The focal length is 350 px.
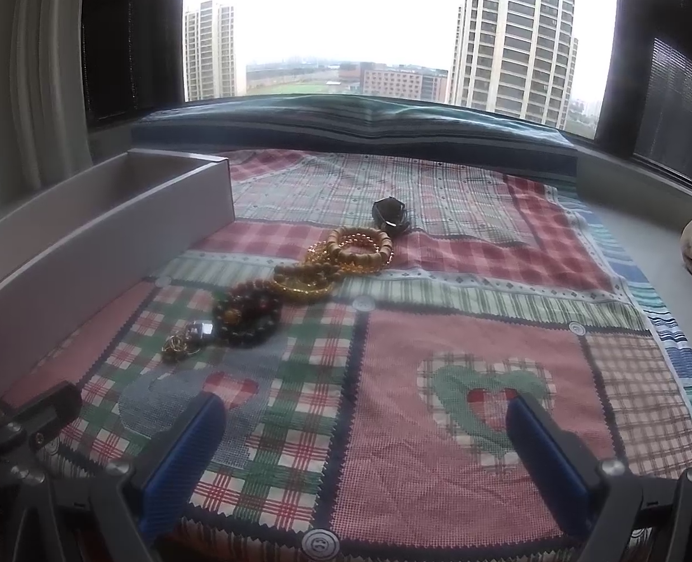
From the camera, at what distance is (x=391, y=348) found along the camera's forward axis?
301mm

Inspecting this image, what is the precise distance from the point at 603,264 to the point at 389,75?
2.262 feet

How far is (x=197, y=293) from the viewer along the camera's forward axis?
36.0cm

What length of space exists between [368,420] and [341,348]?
2.96 inches

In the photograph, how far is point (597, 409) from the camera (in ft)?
0.78

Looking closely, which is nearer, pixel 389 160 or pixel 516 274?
pixel 516 274

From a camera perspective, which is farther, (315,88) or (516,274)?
(315,88)

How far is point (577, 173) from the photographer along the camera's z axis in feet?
2.18

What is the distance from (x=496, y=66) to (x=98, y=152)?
1.21m

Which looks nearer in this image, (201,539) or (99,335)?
(201,539)

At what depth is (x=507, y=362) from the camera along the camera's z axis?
0.28 m

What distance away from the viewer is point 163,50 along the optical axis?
765mm

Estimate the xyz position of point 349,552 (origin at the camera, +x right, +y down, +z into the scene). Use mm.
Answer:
(0, 164, 161)

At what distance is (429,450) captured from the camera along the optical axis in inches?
8.66

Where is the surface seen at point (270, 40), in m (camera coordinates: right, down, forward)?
(-0.217, -0.666, 0.767)

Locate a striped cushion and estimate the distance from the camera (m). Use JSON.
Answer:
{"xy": [359, 122], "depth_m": 0.711}

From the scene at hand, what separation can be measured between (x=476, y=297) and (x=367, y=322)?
0.429ft

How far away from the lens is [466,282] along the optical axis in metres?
0.38
